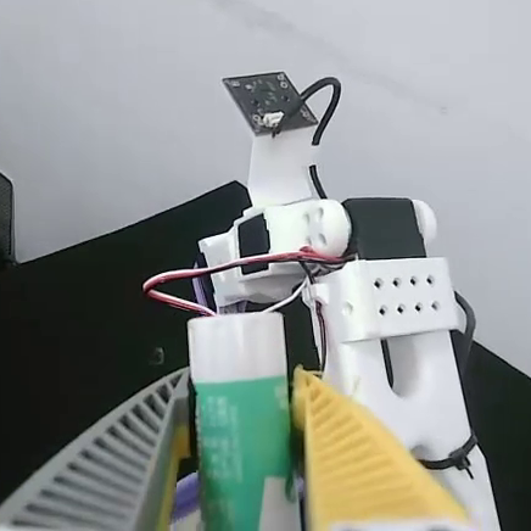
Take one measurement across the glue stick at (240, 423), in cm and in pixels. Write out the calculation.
True span ~ 1.9 cm
Endpoints: (197, 427), (289, 420)
Span in the image = sqrt((289 - 197)**2 + (427 - 420)**2) = 92 px
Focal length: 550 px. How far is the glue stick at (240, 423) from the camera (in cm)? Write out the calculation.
Depth = focal length * true span / span in the image = 550 * 1.9 / 92 = 11.4 cm
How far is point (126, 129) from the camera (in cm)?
85.8
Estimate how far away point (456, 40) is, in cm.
49.9
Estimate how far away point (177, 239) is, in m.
0.623
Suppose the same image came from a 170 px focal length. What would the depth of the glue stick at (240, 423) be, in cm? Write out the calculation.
Depth = focal length * true span / span in the image = 170 * 1.9 / 92 = 3.5 cm
